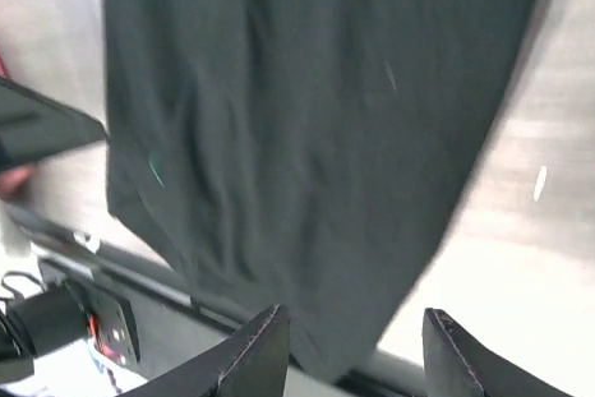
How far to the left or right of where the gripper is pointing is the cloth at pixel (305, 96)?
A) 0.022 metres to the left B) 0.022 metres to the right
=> A
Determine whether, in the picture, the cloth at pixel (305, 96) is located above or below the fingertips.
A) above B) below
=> A
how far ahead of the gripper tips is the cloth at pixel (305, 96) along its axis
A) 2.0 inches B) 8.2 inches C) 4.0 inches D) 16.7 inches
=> C
